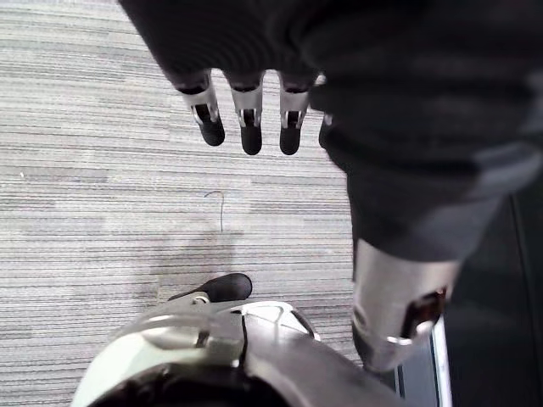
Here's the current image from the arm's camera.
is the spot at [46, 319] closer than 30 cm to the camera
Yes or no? no
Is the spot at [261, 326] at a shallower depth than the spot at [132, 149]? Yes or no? yes
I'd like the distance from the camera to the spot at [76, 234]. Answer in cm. about 53.3 cm
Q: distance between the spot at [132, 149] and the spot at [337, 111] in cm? about 63.8 cm
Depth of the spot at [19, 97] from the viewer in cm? about 55.8 cm
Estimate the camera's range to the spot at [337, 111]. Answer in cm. about 6.5 cm
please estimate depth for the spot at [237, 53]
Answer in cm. about 7.6 cm
